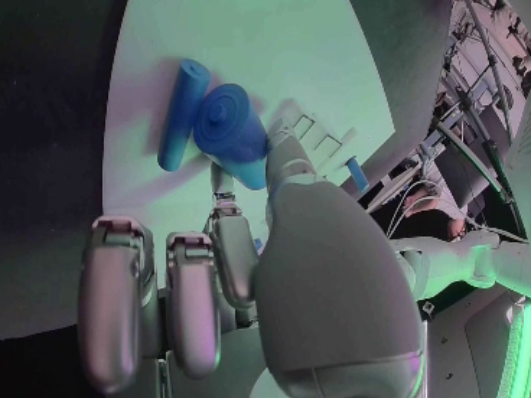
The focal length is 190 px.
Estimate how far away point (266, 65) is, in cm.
10.0
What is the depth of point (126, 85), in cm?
6.7
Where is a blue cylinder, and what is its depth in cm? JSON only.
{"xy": [191, 82], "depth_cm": 7.2}
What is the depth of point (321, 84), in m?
0.132
